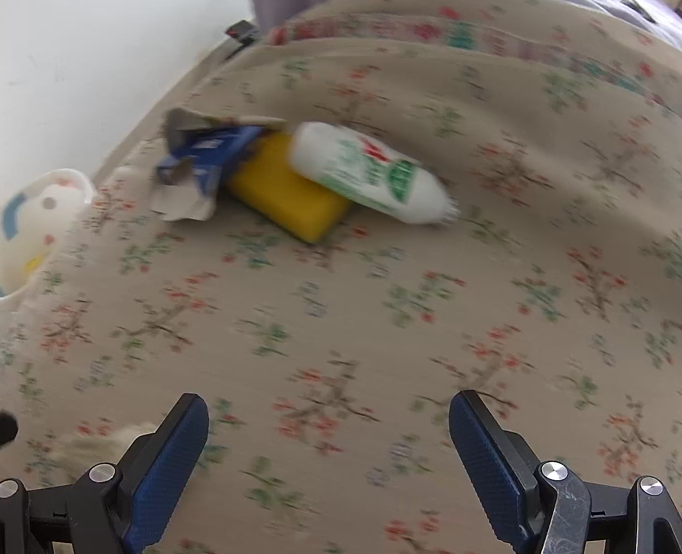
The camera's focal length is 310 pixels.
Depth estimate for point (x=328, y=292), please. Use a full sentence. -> Relative to the camera, point (x=328, y=292) sits at a depth of 8.6 inches.
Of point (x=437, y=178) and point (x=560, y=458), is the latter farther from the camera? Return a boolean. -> false
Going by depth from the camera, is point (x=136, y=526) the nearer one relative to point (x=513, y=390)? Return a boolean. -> true
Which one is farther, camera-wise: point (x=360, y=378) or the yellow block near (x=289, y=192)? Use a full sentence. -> Between point (x=360, y=378) and the yellow block near (x=289, y=192), the one lying at greater depth is the yellow block near (x=289, y=192).
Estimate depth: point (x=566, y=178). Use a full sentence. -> The estimated depth of point (x=566, y=178) from the camera is 7.2 inches.
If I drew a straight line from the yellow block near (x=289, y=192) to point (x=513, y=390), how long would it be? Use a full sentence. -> Between the yellow block near (x=289, y=192) and point (x=513, y=390), the distance is 7.2 inches.
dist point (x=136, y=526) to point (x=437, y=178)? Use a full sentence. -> Point (x=136, y=526) and point (x=437, y=178) sit about 9.5 inches from each other.
